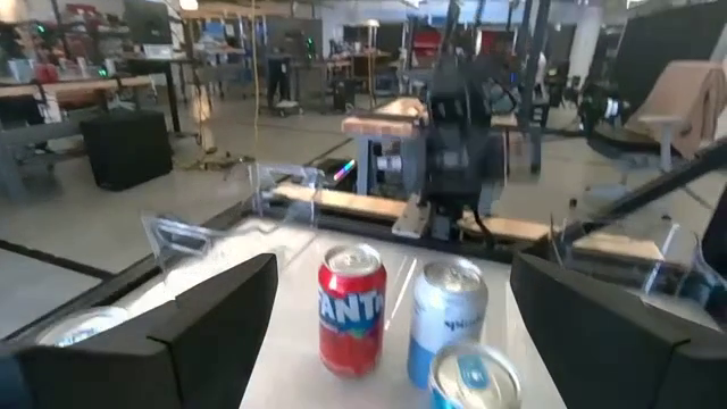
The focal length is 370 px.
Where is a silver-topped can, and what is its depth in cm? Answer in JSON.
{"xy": [450, 289], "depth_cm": 31.0}
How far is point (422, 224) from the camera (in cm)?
64.5
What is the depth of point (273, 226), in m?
0.673
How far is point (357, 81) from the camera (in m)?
4.705
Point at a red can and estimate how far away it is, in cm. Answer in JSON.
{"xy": [352, 273], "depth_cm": 33.1}
